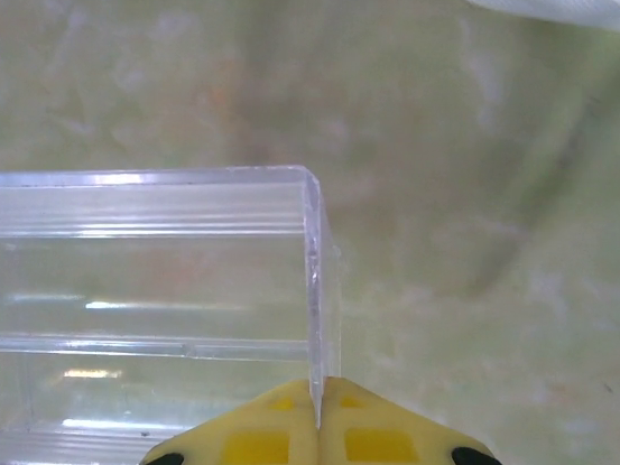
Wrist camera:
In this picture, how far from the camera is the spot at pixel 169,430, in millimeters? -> 182
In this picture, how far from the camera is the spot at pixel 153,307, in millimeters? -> 182
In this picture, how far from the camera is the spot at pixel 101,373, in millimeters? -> 188
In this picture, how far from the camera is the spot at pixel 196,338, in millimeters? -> 180
